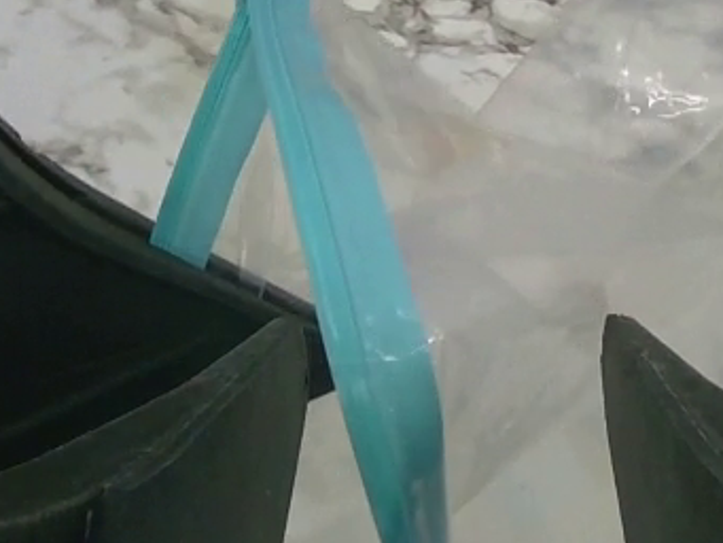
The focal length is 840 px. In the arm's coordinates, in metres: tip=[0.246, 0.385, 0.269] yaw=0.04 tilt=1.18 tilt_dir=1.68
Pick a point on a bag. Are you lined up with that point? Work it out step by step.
Bag: at (632, 177)
Going straight down, the gripper lands at: (563, 431)
Gap right in the picture ≈ 0.039 m
Gap up in the picture ≈ 0.120 m
Picture right, in the arm's axes = (cos(yaw), sin(yaw)) = (cos(0.04), sin(0.04)) = (0.999, 0.040)
Picture up, in the arm's axes = (-sin(yaw), cos(yaw)) = (-0.040, 0.999)
Move = gap right × picture right + gap up × picture up = 0.039 × (0.999, 0.040) + 0.120 × (-0.040, 0.999) = (0.034, 0.121) m
Target = tip + move = (0.246, 0.385) + (0.034, 0.121) = (0.280, 0.506) m
Length of the move = √(0.034² + 0.121²) = 0.126 m
Lined up (within 0.02 m)? 0.126 ≥ 0.02, so no
